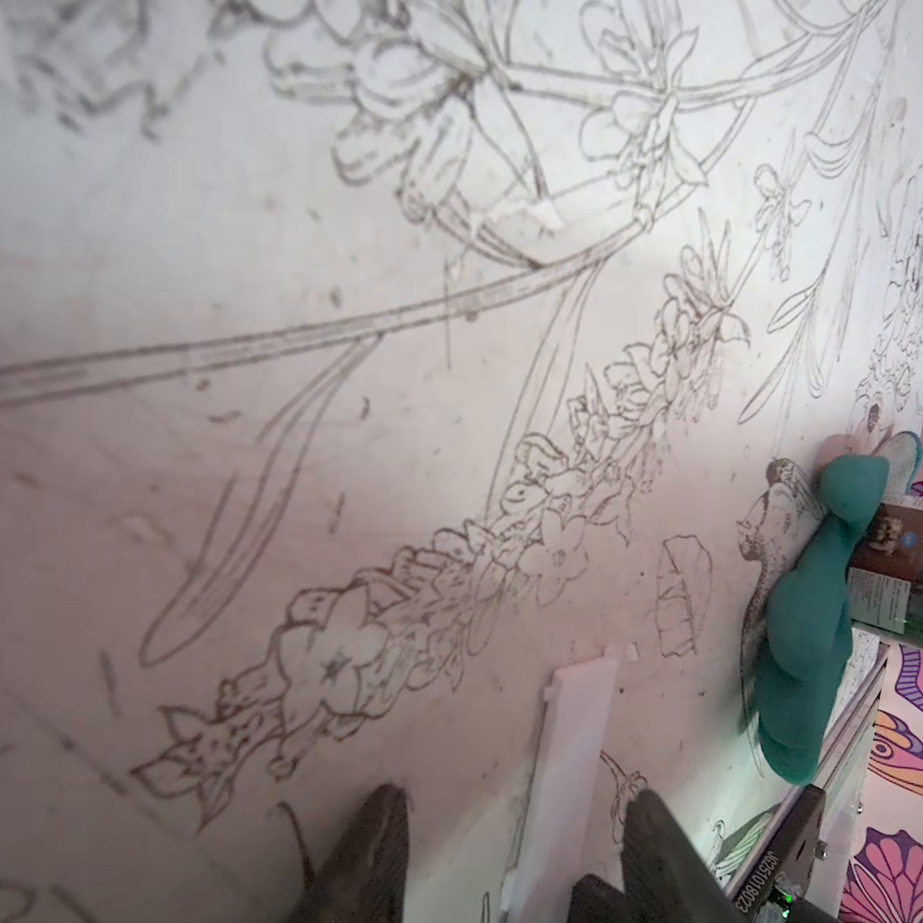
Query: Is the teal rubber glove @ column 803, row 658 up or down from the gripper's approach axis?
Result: down
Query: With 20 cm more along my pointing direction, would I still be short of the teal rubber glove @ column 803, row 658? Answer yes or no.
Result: no
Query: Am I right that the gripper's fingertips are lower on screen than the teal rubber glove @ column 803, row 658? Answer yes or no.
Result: yes
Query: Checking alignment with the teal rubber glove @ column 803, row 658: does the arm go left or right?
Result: right
